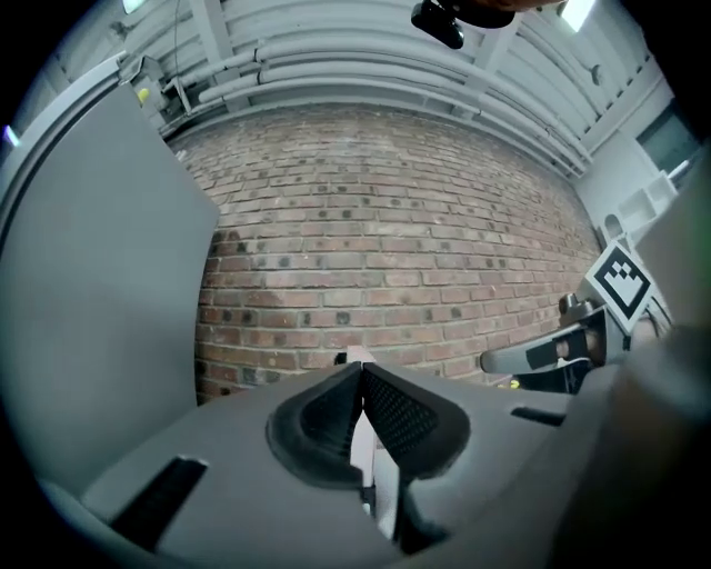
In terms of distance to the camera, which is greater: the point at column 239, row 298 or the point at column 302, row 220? The point at column 302, row 220.
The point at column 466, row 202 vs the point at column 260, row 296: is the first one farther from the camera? Yes.
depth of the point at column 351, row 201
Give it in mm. ~567 mm.
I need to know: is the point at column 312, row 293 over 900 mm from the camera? No.
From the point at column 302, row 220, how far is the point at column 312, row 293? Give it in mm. ~257 mm.
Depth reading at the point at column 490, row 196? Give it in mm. ~652 mm.
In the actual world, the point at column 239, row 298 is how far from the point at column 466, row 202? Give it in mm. ~940 mm.
